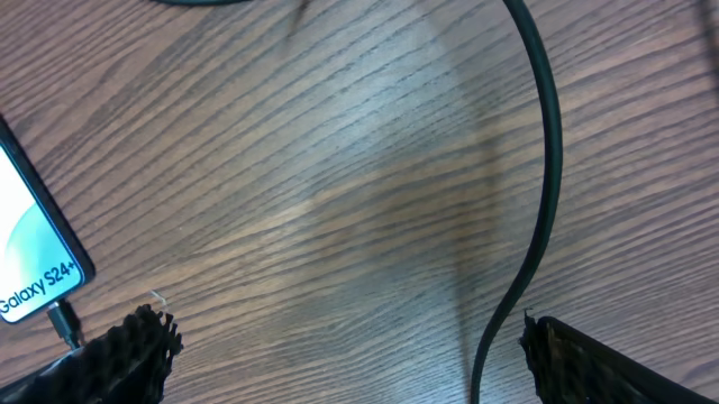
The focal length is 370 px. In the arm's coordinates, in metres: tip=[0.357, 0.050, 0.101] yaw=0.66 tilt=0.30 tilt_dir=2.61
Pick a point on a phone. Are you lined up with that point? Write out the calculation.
Phone: pixel (46, 264)
Going straight down, the gripper lands at: (379, 233)
Gap right in the image ≈ -0.209 m
Gap up in the image ≈ -0.028 m
Image right, in the arm's axes = (cos(yaw), sin(yaw)) = (cos(0.66), sin(0.66)) = (0.790, 0.613)
Image up, in the arm's axes = (-sin(yaw), cos(yaw)) = (-0.613, 0.790)
Move = gap right × image right + gap up × image up = -0.209 × (0.790, 0.613) + (-0.028) × (-0.613, 0.790) = (-0.148, -0.150) m
Target = tip + move = (0.357, 0.050) + (-0.148, -0.150) = (0.209, -0.100) m
Length of the move = √((-0.148)² + (-0.150)²) = 0.211 m
Lined up (within 0.02 m)? 0.211 ≥ 0.02, so no
